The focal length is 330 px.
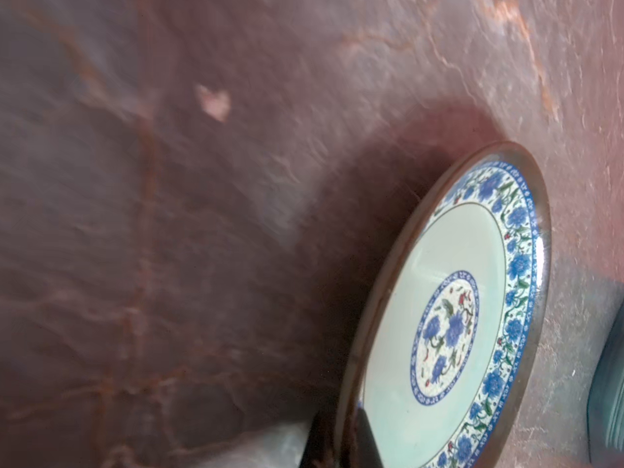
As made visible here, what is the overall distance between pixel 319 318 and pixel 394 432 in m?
0.06

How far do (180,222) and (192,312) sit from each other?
0.062ft

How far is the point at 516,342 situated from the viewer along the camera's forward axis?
0.17 meters

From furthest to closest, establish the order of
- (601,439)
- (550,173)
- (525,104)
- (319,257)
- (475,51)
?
1. (601,439)
2. (550,173)
3. (525,104)
4. (475,51)
5. (319,257)

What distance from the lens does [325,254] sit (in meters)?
0.10

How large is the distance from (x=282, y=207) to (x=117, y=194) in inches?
1.37

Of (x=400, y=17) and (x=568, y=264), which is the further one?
(x=568, y=264)

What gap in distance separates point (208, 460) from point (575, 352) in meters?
0.38

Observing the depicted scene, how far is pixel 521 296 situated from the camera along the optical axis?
0.16 m

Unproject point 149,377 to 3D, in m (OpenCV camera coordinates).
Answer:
(-0.034, 0.028, 0.073)

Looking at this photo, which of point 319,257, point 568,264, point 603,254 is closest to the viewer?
point 319,257

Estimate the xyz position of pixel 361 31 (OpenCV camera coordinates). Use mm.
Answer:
(14, -51, 90)

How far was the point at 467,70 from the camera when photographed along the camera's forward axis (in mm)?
121

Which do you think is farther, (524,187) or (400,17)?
(524,187)

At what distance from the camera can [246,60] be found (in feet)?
0.24

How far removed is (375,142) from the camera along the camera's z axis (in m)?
0.10

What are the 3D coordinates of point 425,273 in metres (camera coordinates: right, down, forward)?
(0.041, 0.013, 0.115)

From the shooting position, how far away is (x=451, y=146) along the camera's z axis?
124mm

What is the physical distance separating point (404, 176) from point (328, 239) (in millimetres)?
36

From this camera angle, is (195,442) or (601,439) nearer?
(195,442)

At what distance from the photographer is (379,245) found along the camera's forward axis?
109mm

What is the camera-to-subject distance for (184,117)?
0.223 feet

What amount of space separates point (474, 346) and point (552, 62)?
0.462 feet
